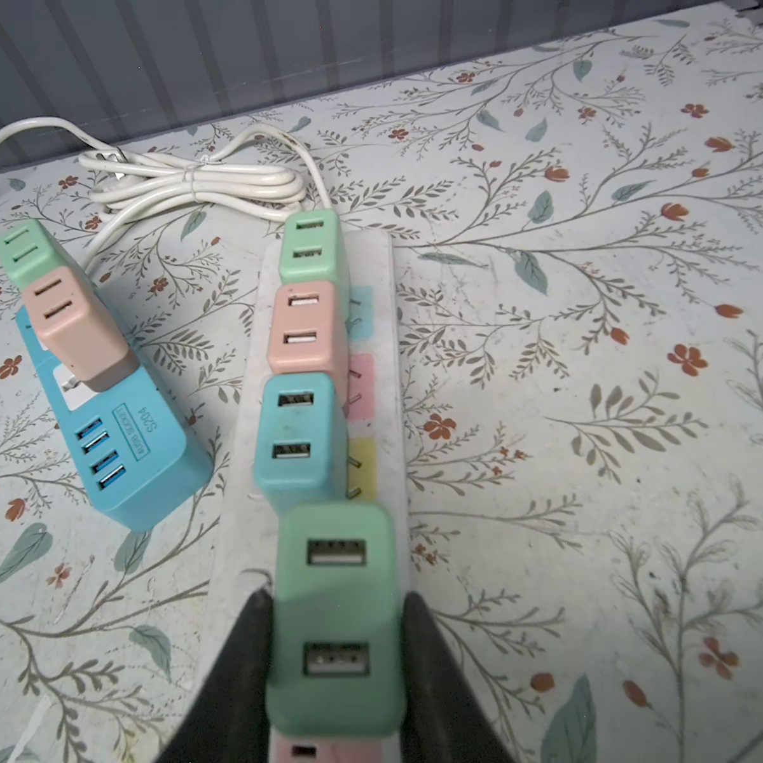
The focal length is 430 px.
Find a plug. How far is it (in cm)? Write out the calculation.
Pixel: (337, 692)
Opposite edges: (273, 618), (399, 618)
Size in pixels = 399 − 273 = 126 px
Physical size ≈ 2.4 cm
Depth = focal length × physical size ÷ size in pixels = 430 × 2.4 ÷ 126 = 8.2 cm
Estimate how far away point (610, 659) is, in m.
0.159
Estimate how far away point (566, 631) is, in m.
0.166
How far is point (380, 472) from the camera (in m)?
0.178
